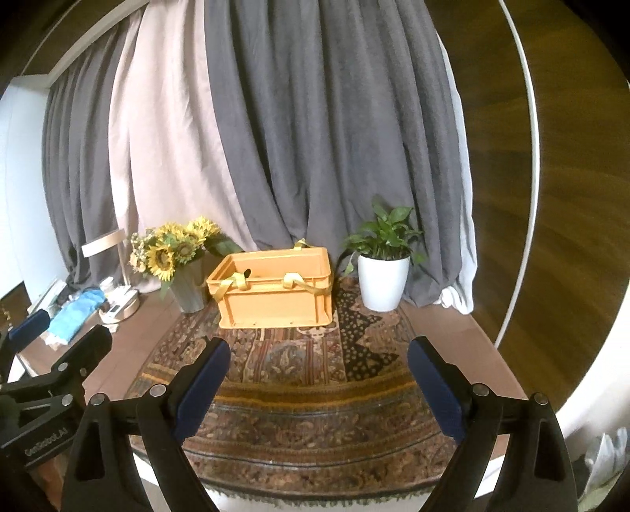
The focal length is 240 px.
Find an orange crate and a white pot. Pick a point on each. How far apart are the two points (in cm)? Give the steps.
Orange crate: pixel (275, 297), depth: about 56.3 cm
White pot: pixel (383, 271), depth: about 57.7 cm
Gap across the image: about 26.5 cm
Depth gap = 57.7 - 56.3 = 1.4 cm
Distance = sqrt(gap across the image^2 + depth gap^2) = sqrt(26.5^2 + 1.4^2) = 26.5 cm
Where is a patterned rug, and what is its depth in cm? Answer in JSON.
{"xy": [307, 393], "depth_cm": 41.1}
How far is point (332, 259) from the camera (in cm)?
74.3
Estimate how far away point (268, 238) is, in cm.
75.1
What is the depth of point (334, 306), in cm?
67.3
